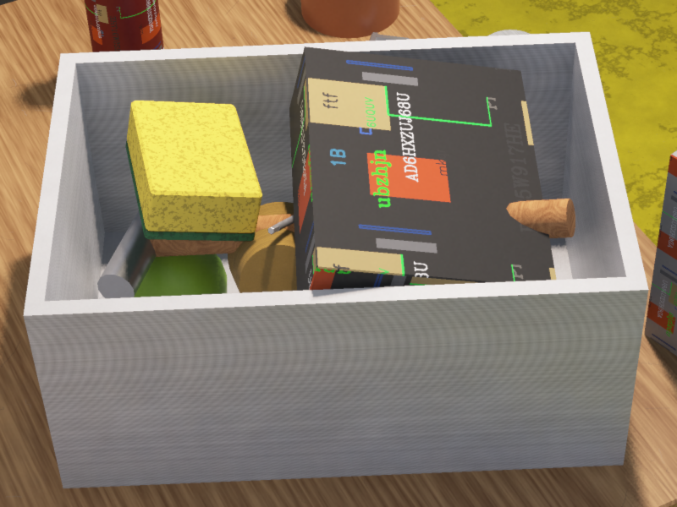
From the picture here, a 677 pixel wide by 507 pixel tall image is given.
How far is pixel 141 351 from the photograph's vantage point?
1046 millimetres

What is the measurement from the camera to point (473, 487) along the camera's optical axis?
113.0 centimetres

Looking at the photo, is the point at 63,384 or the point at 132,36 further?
the point at 132,36

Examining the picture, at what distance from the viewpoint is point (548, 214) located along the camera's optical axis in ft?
3.51

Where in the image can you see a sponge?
[192,171]

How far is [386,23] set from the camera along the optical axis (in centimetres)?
149.6

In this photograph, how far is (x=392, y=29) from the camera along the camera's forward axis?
58.97 inches

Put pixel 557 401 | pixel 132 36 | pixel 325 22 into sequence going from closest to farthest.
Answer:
pixel 557 401
pixel 132 36
pixel 325 22

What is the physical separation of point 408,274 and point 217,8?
1.880 ft

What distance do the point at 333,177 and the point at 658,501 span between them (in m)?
0.31

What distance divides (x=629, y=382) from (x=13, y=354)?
1.476 ft

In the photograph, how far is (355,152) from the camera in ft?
3.57

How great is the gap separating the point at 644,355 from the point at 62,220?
0.43 metres

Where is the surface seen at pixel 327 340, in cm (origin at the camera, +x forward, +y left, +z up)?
(104.5, 0.7, -5.4)

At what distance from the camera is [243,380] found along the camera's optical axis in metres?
1.07

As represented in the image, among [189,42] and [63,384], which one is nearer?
[63,384]

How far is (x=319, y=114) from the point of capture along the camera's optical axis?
110.4cm

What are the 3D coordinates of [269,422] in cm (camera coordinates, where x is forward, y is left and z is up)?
(109.8, 4.5, -11.0)
